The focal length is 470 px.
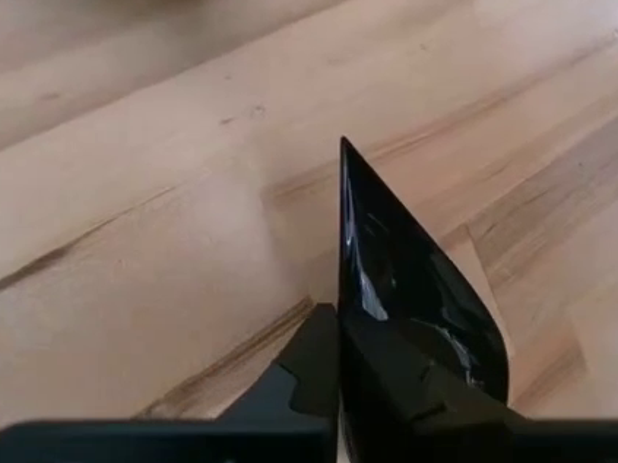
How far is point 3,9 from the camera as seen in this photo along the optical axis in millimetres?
89

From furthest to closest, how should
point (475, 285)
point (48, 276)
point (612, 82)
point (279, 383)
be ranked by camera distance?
point (612, 82) → point (475, 285) → point (48, 276) → point (279, 383)

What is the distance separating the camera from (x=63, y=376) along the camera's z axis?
95mm

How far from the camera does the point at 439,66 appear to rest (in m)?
0.13

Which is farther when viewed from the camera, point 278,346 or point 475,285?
point 475,285

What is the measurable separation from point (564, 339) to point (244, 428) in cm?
15.2

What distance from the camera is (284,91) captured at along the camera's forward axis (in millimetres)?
113

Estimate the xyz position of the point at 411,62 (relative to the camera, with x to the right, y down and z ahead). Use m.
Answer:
(0.027, -0.045, 0.128)

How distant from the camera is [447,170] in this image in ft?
0.44

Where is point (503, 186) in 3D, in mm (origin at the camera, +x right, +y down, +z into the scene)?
(58, -13, 143)

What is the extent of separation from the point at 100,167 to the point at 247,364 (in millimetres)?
55

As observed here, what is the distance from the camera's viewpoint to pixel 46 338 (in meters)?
0.09

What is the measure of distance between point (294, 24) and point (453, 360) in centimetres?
9.1

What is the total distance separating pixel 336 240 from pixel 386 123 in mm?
34

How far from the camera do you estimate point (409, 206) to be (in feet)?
0.42

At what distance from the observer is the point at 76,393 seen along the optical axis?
0.10m

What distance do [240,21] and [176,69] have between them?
0.063 feet

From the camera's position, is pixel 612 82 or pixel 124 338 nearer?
pixel 124 338

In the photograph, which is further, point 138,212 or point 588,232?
point 588,232

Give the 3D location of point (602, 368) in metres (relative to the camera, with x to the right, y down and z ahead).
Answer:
(0.103, 0.048, 0.165)

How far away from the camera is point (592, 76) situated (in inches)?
6.23

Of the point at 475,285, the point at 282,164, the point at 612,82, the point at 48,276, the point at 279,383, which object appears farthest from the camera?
the point at 612,82

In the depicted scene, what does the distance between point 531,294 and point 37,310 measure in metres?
0.14
